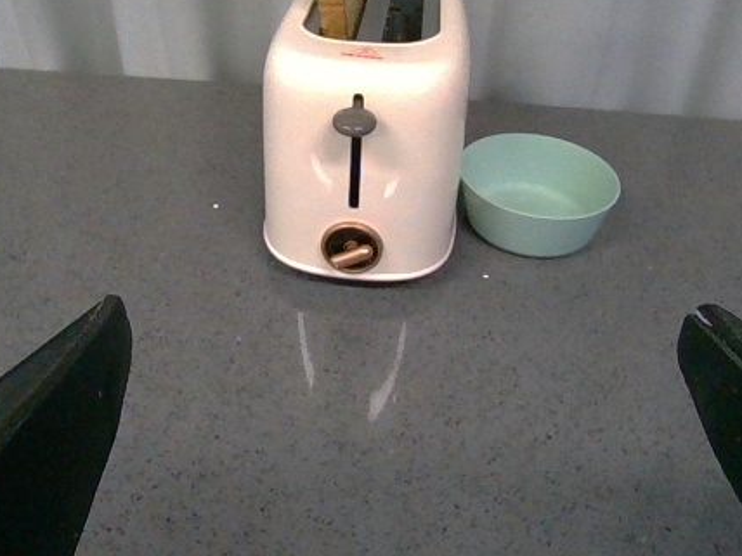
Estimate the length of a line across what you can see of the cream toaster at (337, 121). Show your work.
True size ≈ 12.1 cm
Edges: (264, 116), (463, 130)
Size in pixels = √((463 - 264)² + (130 - 116)²) = 199 px
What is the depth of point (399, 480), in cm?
34.8
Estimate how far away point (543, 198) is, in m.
0.570
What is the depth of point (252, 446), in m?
0.365
